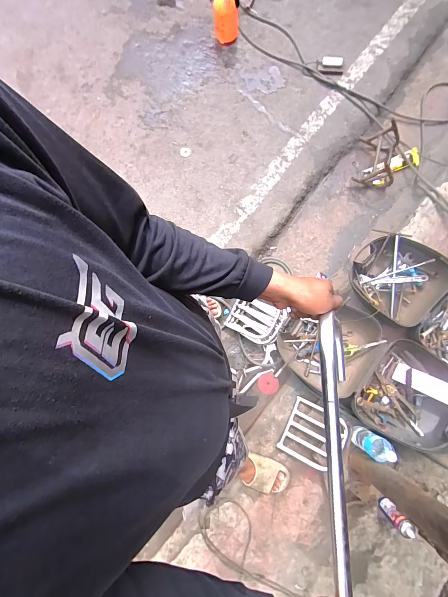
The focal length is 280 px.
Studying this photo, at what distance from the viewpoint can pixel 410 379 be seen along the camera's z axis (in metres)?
1.183

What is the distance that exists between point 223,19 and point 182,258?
1.970 metres

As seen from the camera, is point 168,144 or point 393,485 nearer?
point 393,485

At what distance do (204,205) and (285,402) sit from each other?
3.574 feet

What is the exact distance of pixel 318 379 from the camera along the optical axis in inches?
50.03

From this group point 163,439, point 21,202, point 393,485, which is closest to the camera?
point 21,202

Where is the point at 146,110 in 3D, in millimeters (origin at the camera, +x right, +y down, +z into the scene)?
(-453, -1105, 1652)

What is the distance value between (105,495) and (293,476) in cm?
131.5

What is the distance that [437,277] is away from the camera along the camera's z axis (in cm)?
128.6

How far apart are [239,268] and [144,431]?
0.251 meters

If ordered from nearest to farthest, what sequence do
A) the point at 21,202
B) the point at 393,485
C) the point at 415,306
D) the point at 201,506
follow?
the point at 21,202 < the point at 201,506 < the point at 393,485 < the point at 415,306

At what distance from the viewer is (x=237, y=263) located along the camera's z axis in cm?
40.0

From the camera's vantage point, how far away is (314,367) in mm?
1296

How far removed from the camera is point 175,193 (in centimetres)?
155.6

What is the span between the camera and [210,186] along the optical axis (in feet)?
5.132

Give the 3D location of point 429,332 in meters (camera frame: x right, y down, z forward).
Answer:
(0.877, 0.145, 1.205)

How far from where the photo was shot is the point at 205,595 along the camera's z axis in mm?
317

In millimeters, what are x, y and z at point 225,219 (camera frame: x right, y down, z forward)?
(8, -425, 1522)

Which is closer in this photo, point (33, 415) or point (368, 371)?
point (33, 415)

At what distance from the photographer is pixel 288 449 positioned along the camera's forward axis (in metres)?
1.234

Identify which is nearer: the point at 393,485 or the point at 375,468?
the point at 393,485

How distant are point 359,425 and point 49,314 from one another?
1.319 m

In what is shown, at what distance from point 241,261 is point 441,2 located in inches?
100.79
